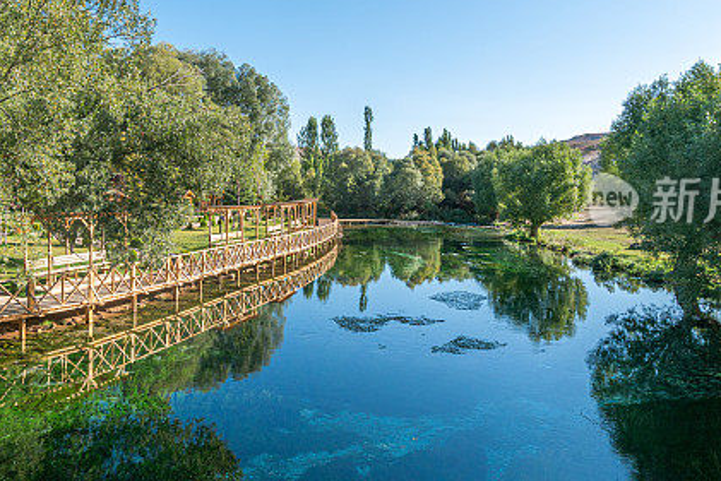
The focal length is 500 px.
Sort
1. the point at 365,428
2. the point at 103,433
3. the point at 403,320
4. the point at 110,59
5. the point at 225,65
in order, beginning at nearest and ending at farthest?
the point at 103,433 < the point at 365,428 < the point at 110,59 < the point at 403,320 < the point at 225,65

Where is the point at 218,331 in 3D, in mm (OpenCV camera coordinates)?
(-5986, 3583, 19978)

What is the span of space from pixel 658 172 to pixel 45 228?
2484 centimetres

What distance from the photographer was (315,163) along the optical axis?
65261 millimetres

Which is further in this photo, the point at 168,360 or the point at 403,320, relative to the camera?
the point at 403,320

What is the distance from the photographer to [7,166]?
1249 cm

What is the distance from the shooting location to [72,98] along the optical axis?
13.7 meters

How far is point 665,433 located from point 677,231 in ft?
29.2

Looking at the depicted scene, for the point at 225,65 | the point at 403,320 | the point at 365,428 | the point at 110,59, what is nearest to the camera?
the point at 365,428

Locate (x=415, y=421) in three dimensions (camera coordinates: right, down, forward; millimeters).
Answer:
(1199, 4608, 13858)

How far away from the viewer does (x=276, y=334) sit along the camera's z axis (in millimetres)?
20400

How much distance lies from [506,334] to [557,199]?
92.8 feet

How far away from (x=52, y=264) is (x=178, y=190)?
6.10 metres

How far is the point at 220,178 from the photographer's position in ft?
55.4

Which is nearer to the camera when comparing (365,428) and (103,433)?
(103,433)

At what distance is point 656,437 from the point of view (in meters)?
14.1

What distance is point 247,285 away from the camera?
28.3 m

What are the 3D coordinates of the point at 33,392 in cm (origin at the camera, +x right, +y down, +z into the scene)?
(-873, 399, 1234)

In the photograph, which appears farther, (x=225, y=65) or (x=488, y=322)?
(x=225, y=65)

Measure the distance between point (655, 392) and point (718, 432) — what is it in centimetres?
248

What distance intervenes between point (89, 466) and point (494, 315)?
18916mm

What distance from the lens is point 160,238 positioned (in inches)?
649

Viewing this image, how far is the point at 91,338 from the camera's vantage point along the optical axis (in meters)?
16.1
